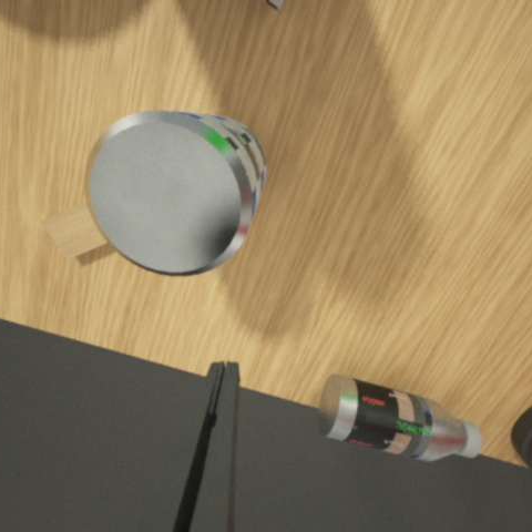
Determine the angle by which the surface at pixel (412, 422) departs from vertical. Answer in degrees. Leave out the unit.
44
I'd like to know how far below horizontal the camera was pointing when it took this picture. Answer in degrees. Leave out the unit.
67
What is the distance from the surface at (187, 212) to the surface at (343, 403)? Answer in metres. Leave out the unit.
0.211
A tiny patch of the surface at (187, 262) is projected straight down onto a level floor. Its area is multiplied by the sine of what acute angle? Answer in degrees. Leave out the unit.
90
